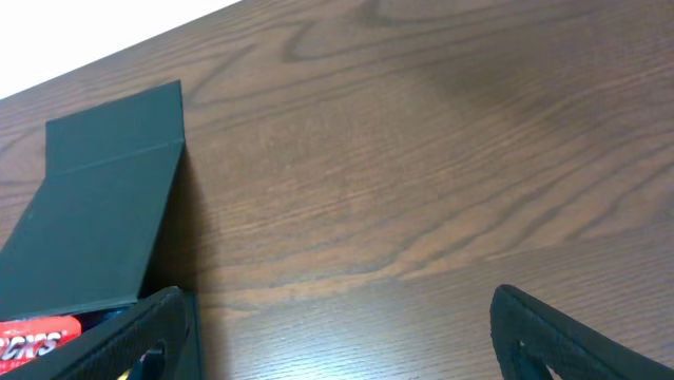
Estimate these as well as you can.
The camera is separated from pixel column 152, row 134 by 39.6 centimeters.
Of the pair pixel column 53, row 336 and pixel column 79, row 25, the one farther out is pixel column 79, row 25.
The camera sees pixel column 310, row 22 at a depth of 37.5 centimeters.
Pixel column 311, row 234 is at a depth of 33.5 centimeters.
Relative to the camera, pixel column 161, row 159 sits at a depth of 37.4 centimeters.
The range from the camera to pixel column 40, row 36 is 40.8 centimeters.
